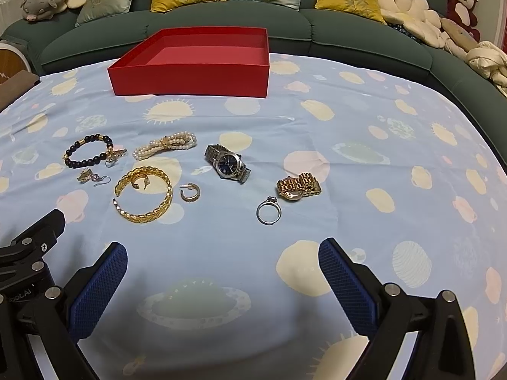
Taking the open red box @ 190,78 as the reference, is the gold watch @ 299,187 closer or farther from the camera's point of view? Closer
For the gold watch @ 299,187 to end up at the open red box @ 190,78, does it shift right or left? Left
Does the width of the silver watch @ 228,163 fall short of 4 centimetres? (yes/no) Yes
